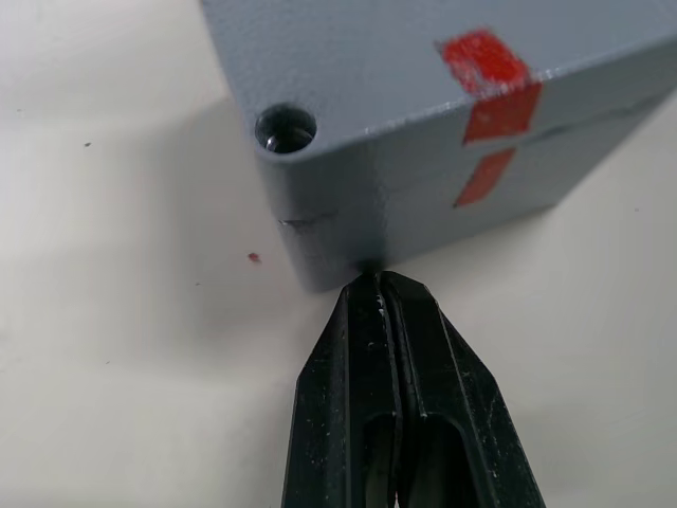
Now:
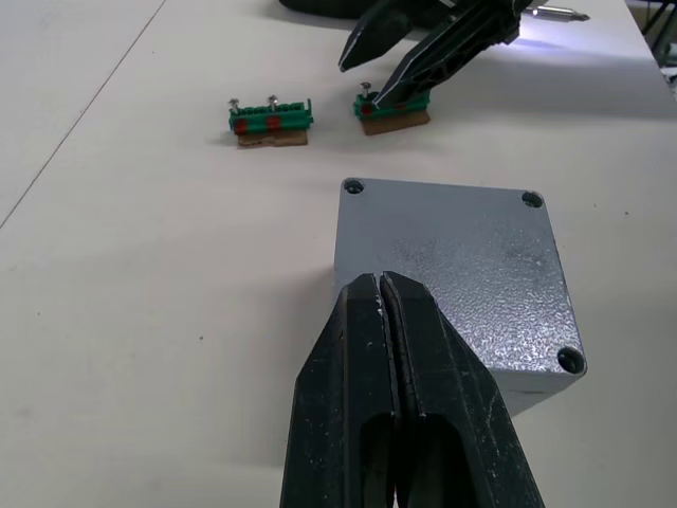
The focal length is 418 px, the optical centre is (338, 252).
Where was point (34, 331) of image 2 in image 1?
out of view
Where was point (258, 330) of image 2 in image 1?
[176, 143]
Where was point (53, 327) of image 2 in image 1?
out of view
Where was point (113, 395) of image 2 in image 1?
out of view
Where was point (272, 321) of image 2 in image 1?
[197, 131]
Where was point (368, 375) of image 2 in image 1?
on the gripper
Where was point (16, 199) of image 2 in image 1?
out of view
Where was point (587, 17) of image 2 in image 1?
out of view
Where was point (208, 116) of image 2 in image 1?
out of view
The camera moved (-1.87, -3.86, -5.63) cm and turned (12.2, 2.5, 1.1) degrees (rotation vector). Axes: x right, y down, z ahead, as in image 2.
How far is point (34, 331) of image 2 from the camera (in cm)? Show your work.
In image 1: out of view, so can't triangulate
Depth ≈ 17.9 cm
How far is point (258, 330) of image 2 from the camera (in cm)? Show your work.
In image 1: (176, 143)
Lens distortion: small
Corrected for the turn = (176, 143) rotated by (-12.2, -2.5, -1.1) degrees = (159, 237)
Parallax in x = 159 - 258 = -99 px
Pixels from centre = 159 - 338 = -179 px
Depth = (focal length × move right - pixels from centre × move ahead) / parallax = (418 × (-1.87) - (-179) × (-5.63)) / (-99) = (-781.66 - 1007.77) / (-99) = -1789.43 / (-99) = 18.1 cm
